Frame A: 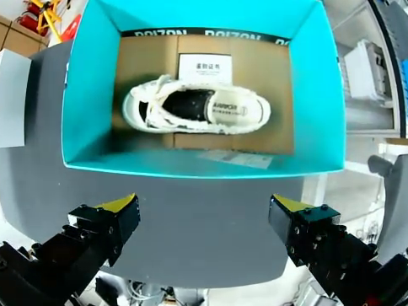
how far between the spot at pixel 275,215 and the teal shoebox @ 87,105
Straight line: 11.9 inches.
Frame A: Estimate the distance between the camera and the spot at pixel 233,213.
14.4 inches.
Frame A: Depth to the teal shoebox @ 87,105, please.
Close to 9.6 inches.
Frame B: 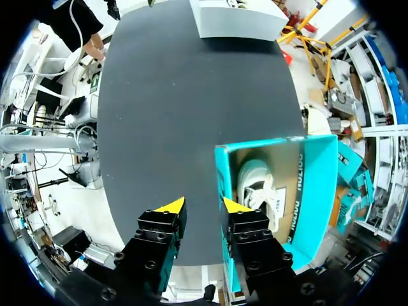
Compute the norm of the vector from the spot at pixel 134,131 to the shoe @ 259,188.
About 14.2 inches, straight-line.
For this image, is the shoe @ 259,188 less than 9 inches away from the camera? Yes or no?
no
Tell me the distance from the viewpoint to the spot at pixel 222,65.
13.5 inches.
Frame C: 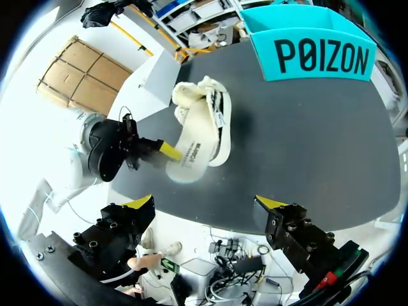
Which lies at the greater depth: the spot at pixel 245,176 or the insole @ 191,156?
I'd go with the spot at pixel 245,176.
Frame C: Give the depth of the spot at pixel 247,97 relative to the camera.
13.0 inches from the camera.
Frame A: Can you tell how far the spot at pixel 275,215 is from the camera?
About 4.4 inches.
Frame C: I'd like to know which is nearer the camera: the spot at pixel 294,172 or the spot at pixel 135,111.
The spot at pixel 294,172.
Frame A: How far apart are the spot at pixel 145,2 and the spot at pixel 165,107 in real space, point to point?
Somewhere around 7.8 inches.
